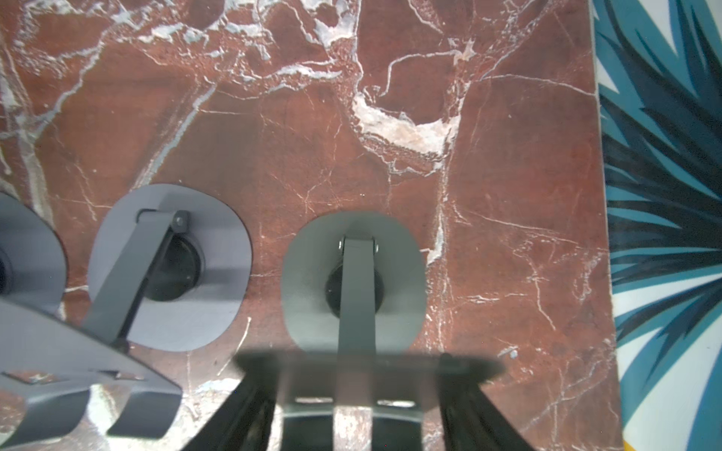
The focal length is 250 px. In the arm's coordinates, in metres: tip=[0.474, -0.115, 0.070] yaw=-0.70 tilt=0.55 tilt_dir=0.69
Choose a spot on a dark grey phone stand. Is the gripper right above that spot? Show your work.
Dark grey phone stand: at (171, 230)
Where the gripper would land: (356, 366)
Gap right in the picture ≈ -0.090 m
Gap up in the picture ≈ 0.048 m
Picture right, in the arm's axes = (cos(yaw), sin(yaw)) = (cos(-0.70), sin(-0.70)) = (0.765, -0.644)
Picture up, in the arm's axes = (-sin(yaw), cos(yaw)) = (0.644, 0.765)
Move = gap right · picture right + gap up · picture up = -0.090 · (0.765, -0.644) + 0.048 · (0.644, 0.765) = (-0.038, 0.095) m
New position = tip + move = (0.474, -0.115) + (-0.038, 0.095) = (0.436, -0.020) m
Length of the move = √((-0.038)² + 0.095²) = 0.102 m
Lined up (within 0.02 m)? 0.102 ≥ 0.02, so no
